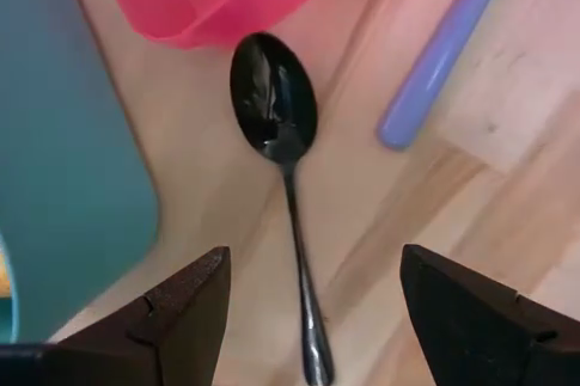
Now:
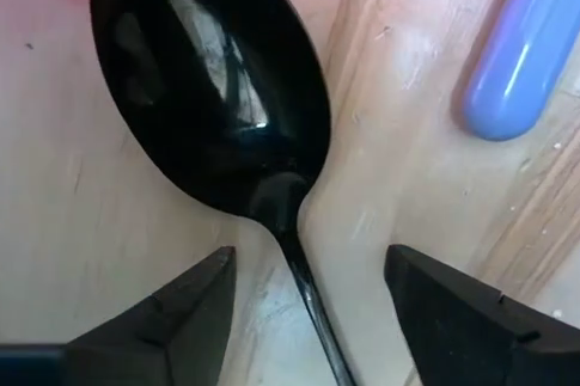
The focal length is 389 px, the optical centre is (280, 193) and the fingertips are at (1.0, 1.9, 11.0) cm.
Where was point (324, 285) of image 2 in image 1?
[302, 216]
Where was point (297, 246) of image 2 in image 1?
[291, 187]
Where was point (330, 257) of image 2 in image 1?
[307, 195]
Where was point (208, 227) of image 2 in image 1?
[252, 169]
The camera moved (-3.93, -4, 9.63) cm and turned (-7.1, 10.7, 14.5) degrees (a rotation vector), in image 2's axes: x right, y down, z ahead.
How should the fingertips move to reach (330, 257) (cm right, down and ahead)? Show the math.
Match in image 1: (307, 195)
Lens distortion: small
Without the rotation = (307, 195) rotated by (7.1, -10.7, -14.5) degrees = (228, 149)
Parallax in y = 149 - 257 = -108 px
Pixels from centre = 149 - 193 = -44 px
Depth = (focal length × move down - pixels from centre × move ahead) / parallax = (389 × (-4) - (-44) × 9.63) / (-108) = (-1556 - (-423.72)) / (-108) = -1132.28 / (-108) = 10.5 cm
Right of the camera = (x - centre x) × depth / focal length = (330 - 280) × 10.5 / 389 = 1.3 cm
Down from the camera = (y - centre y) × depth / focal length = (257 - 193) × 10.5 / 389 = 1.7 cm
From the fingertips = (right, down, depth) - fingertips = (1.3, 1.7, 10.5) - (1.0, 1.9, 11.0) = (0.3, -0.2, -0.5) cm
Is that point where the fingertips would close? yes
